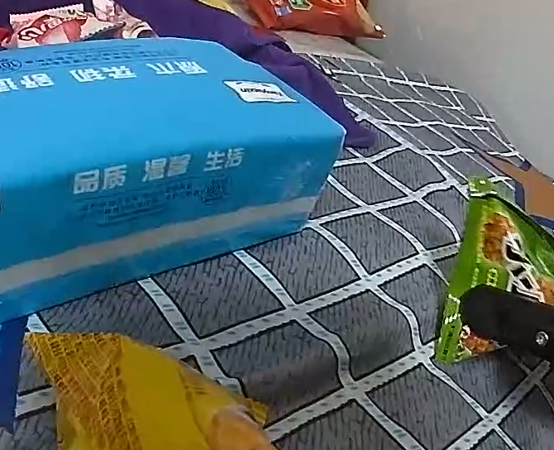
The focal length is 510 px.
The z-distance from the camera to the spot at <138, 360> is 3.3 inches.
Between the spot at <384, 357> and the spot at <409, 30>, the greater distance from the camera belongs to the spot at <409, 30>.
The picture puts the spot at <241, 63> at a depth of 7.9 inches.
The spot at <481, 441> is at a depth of 6.1 inches.
